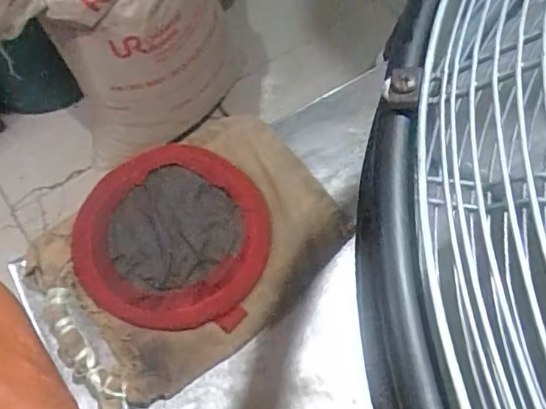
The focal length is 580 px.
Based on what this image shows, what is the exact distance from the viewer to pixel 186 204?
1.736 ft

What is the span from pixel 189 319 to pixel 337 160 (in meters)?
0.204

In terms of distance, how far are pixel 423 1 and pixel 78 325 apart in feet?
1.315

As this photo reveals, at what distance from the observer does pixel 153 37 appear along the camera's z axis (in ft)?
3.891

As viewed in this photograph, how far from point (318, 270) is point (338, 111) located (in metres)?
0.167

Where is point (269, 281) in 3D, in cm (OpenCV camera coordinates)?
(-0.3, 6.8, 50.6)

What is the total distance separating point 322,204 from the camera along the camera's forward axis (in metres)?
0.533

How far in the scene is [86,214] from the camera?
52.3 cm

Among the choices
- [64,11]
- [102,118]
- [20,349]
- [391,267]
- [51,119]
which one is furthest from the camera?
[51,119]

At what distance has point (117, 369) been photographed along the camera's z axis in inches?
18.71

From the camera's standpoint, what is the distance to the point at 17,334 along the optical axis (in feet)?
0.828

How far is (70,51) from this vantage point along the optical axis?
45.37 inches

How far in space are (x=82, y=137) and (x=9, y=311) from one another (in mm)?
1316

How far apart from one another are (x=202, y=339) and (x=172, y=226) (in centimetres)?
10.5

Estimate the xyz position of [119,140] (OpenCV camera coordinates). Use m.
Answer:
(-0.379, -0.158, 1.406)

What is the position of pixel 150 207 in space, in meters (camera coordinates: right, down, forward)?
(-0.112, 0.003, 0.523)

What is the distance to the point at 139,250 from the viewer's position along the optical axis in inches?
20.25

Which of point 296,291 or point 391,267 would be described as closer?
point 391,267

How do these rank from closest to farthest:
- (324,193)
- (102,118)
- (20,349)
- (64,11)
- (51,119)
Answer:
(20,349), (324,193), (64,11), (102,118), (51,119)

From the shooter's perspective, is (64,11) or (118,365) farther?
(64,11)

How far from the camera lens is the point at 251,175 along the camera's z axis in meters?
0.549

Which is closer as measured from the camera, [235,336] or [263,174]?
[235,336]

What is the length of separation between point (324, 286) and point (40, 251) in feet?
0.842
